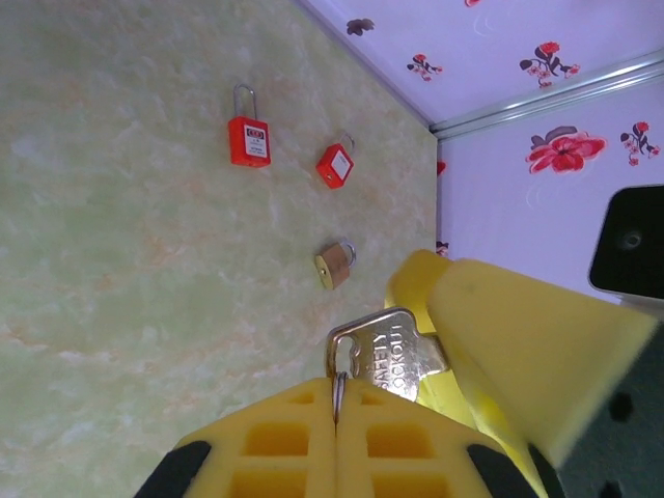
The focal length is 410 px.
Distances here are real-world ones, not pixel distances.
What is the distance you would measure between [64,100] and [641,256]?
1.221 feet

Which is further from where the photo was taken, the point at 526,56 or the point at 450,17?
the point at 526,56

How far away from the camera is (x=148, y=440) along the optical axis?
32.8cm

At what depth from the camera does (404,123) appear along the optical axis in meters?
0.719

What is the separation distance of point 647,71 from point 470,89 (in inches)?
10.24

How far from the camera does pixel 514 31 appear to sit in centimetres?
59.3

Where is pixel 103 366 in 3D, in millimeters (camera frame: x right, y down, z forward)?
(-174, 90, 308)

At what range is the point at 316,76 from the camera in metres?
0.545

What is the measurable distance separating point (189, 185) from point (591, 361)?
36.6cm

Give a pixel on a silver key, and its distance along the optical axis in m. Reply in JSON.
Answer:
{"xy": [399, 354], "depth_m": 0.100}

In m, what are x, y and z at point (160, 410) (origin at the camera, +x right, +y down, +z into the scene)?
(-0.143, 0.135, 0.338)

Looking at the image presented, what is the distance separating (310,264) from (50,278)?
0.273 metres

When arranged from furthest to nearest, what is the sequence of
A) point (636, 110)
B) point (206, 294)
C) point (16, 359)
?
point (636, 110) → point (206, 294) → point (16, 359)

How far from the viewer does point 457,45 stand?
625 mm

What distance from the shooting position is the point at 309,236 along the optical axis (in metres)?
0.501

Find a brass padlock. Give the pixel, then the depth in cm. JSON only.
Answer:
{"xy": [332, 265], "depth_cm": 50.1}

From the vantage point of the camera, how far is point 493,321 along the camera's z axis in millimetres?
83

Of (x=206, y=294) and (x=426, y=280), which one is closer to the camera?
(x=426, y=280)

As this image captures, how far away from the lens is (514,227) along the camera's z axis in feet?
2.374
